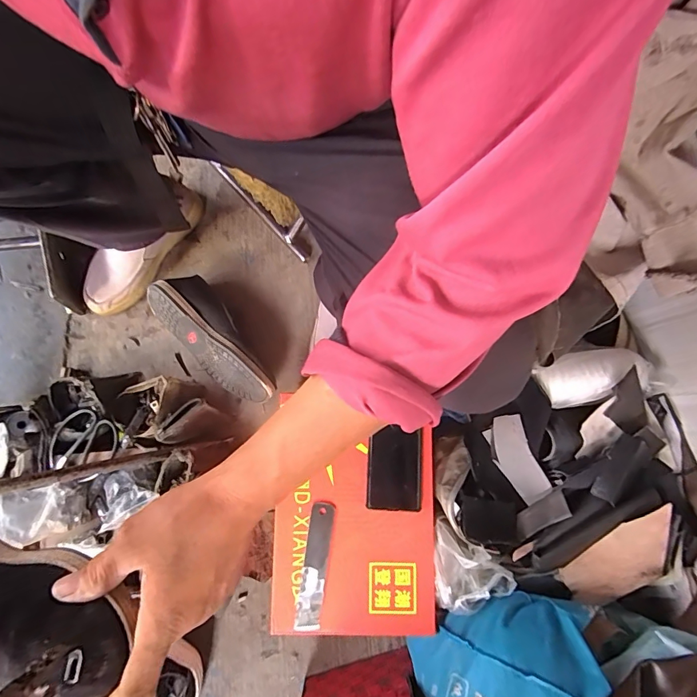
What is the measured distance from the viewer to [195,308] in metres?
0.663

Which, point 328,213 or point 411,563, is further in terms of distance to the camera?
point 411,563

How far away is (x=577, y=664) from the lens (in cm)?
45.3

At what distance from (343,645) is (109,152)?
736 mm

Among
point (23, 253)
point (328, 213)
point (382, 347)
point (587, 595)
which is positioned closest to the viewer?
point (382, 347)

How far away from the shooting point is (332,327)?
0.678 metres

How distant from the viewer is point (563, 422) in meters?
0.561

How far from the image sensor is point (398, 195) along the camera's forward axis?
0.356 metres

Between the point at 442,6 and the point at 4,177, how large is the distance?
476 mm

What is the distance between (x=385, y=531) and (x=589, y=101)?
542mm

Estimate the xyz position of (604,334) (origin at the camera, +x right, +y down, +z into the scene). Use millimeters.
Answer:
(378, -21, 627)

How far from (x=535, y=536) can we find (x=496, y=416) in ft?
0.520

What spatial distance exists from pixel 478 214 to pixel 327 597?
0.542 meters

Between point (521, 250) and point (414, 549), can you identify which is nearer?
point (521, 250)

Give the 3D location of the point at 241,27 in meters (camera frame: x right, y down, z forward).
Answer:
(-0.047, -0.142, 0.188)

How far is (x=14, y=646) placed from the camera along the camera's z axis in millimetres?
260

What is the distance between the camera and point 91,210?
0.560 meters

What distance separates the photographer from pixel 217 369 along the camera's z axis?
27.25 inches

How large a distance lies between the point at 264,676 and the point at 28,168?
0.747 meters

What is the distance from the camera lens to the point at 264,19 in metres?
0.177

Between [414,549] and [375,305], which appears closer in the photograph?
[375,305]

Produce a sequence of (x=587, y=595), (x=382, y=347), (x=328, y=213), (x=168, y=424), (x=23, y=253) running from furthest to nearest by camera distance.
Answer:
(x=23, y=253) → (x=168, y=424) → (x=587, y=595) → (x=328, y=213) → (x=382, y=347)

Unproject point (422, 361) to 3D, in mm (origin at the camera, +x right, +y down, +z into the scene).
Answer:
(45, 8, 257)
